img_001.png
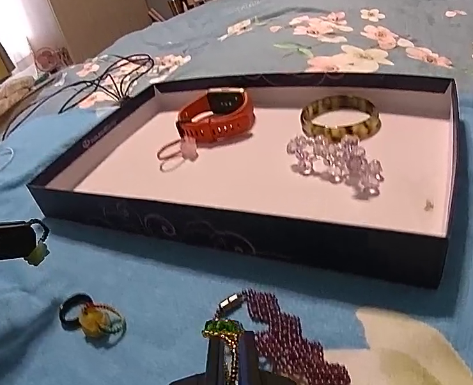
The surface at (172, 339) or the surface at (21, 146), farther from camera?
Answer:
The surface at (21, 146).
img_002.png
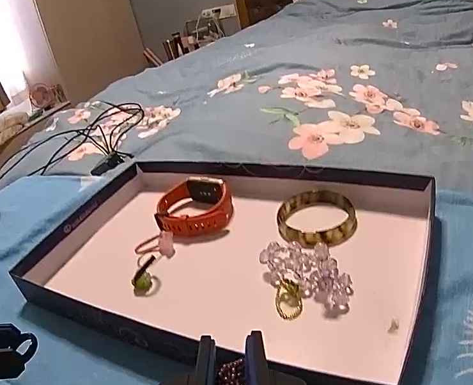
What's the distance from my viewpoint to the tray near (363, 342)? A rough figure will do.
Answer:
Roughly 20 cm.
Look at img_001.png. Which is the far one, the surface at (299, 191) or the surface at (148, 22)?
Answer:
The surface at (148, 22).
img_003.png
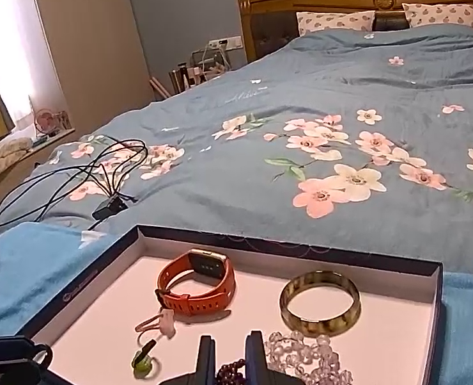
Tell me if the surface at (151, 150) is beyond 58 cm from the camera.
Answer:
Yep.
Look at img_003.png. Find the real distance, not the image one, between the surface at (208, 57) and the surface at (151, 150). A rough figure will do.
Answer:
Roughly 175 cm.
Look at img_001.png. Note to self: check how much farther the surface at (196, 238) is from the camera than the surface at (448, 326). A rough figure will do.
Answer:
Roughly 8 cm.
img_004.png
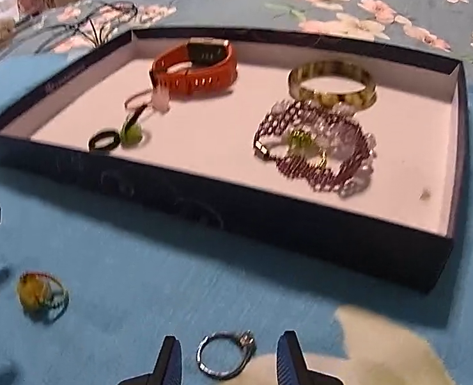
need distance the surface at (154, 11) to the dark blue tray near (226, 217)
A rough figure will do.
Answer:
Roughly 91 cm.
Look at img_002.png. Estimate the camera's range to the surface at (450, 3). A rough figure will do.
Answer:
Roughly 145 cm.
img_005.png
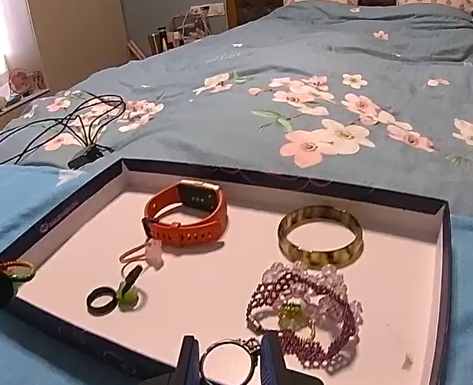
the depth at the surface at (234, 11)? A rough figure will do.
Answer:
Roughly 228 cm.
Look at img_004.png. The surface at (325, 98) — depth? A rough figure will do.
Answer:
Roughly 25 cm.
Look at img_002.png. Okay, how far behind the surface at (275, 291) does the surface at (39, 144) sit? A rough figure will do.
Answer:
Roughly 77 cm.
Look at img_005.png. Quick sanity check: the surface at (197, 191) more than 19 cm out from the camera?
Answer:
Yep.
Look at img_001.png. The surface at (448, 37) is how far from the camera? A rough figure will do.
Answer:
Roughly 72 cm.
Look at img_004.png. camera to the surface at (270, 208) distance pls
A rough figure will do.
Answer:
Roughly 15 cm.
